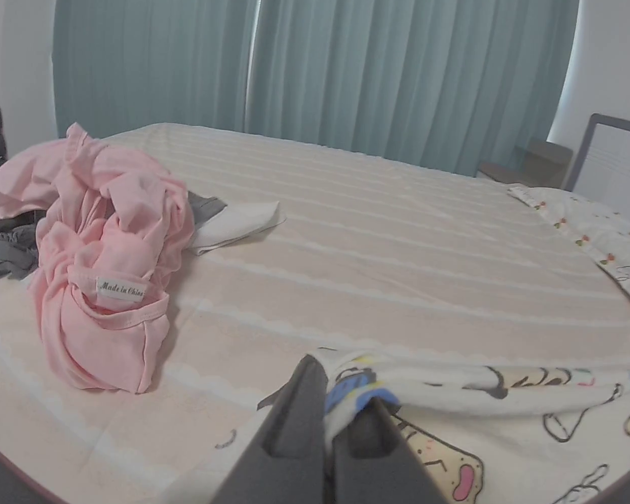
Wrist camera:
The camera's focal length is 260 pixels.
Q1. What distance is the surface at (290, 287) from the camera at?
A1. roughly 11.7 inches

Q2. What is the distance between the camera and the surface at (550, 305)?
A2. roughly 12.2 inches

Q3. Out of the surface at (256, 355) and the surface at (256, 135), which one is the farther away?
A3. the surface at (256, 135)

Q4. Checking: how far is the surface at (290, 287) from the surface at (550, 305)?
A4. roughly 15.2 inches

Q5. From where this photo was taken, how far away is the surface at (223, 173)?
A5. roughly 22.8 inches

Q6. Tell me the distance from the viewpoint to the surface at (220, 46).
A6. roughly 40.1 inches

